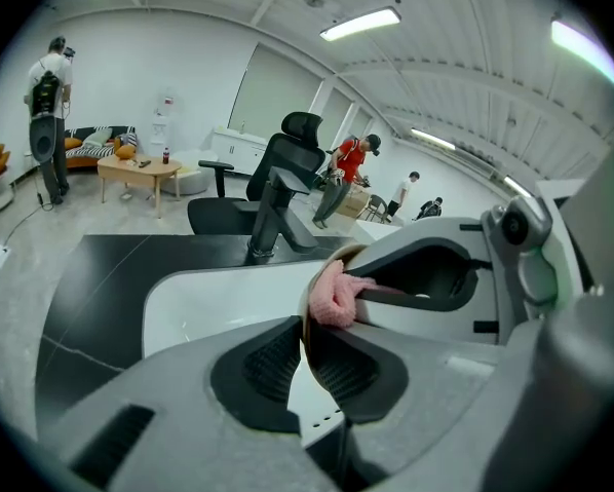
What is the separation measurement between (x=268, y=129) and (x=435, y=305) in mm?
3595

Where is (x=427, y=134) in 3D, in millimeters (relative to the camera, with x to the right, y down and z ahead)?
(2998, -2734, 2717)

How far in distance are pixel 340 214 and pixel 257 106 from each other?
2720 millimetres

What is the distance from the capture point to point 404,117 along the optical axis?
2807mm

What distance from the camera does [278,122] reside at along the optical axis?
2.628 m

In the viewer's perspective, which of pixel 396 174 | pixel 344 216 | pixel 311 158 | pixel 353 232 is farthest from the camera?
pixel 396 174

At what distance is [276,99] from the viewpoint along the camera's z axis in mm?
2267

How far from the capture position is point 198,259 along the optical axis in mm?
254

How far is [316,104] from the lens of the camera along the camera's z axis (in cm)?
265.9

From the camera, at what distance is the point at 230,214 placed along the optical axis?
3.144ft

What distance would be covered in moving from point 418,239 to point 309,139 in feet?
3.146

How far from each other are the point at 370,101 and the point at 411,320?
15.988 ft

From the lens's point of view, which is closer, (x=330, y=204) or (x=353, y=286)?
(x=353, y=286)

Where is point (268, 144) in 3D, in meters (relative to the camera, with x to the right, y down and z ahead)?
(-0.283, -0.749, 0.996)

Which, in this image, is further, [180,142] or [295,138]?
[180,142]

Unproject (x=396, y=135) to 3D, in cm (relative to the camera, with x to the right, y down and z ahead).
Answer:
(299.9, -365.2, 402.8)

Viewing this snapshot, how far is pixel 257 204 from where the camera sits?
2.142 feet

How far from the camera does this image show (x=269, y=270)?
32.6 cm

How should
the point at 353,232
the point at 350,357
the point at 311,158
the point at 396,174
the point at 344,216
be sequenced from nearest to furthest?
the point at 350,357 → the point at 311,158 → the point at 353,232 → the point at 344,216 → the point at 396,174

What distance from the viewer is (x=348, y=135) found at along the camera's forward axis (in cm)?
357.0

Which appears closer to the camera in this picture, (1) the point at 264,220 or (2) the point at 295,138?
(1) the point at 264,220

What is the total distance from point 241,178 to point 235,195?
2.584 feet

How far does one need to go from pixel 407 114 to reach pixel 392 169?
1.887 m
